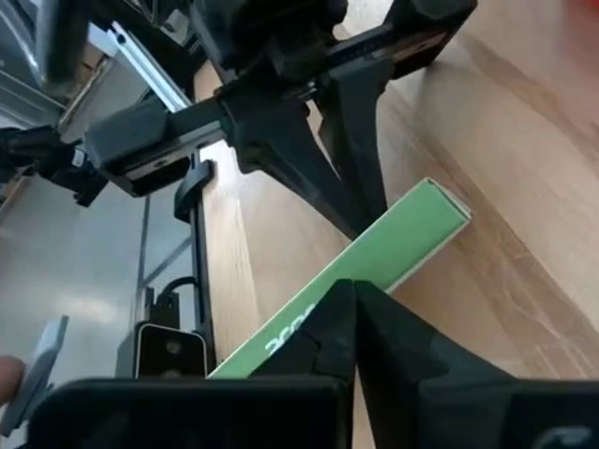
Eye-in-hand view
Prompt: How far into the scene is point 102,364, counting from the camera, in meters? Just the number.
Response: 2.196

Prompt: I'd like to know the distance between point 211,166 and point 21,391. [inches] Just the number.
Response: 25.8

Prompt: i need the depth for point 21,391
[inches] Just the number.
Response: 29.1

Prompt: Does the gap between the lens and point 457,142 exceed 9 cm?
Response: yes

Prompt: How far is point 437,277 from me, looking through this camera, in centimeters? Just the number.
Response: 17.1

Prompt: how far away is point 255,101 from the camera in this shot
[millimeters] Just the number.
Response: 164

